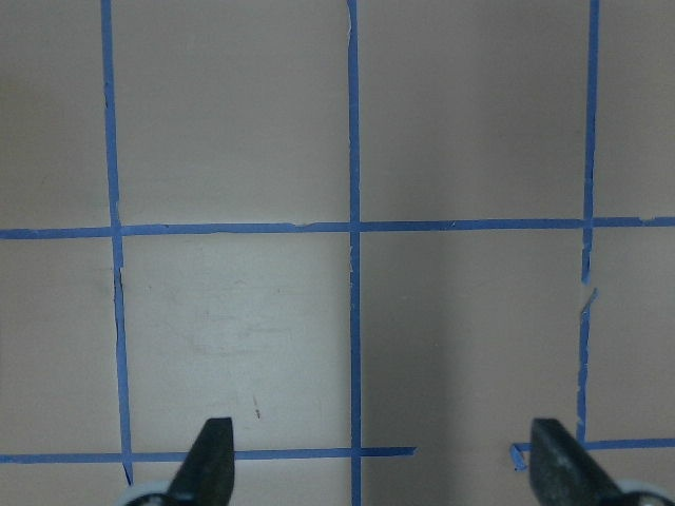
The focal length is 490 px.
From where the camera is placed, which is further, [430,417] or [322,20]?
[430,417]

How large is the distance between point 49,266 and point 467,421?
18.09 inches

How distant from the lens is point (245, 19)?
1.566ft

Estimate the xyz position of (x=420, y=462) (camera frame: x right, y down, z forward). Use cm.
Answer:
(8.5, 22.0, 52.0)

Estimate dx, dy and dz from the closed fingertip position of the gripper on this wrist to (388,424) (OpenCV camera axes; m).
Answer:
(0.039, 0.121, 0.355)

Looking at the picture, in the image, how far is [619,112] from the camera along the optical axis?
0.494m

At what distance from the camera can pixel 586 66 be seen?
1.606 feet

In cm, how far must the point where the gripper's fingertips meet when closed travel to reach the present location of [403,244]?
35.1

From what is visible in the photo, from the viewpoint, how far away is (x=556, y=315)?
0.510 m

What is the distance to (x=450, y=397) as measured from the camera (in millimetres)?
515

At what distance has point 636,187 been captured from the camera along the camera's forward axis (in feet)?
1.645

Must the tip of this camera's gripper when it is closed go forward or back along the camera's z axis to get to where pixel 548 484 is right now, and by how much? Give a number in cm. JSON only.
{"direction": "back", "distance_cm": 2.9}

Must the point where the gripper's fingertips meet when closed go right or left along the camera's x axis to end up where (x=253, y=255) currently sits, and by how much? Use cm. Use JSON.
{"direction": "left", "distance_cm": 10.0}

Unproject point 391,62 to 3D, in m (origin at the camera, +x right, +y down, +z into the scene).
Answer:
(0.051, -0.191, 0.485)

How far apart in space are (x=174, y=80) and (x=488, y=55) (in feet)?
1.023

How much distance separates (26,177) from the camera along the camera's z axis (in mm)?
485

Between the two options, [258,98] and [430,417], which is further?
[430,417]

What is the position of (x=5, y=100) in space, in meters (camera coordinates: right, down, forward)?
(-0.329, -0.152, 0.478)

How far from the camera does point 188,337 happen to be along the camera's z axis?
19.78 inches

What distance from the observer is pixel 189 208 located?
1.613 feet

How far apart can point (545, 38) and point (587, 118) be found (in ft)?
0.297

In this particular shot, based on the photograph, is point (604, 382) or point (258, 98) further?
point (604, 382)

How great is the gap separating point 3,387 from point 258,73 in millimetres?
414

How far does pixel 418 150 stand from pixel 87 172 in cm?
33.1

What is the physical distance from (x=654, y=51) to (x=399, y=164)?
11.08 inches
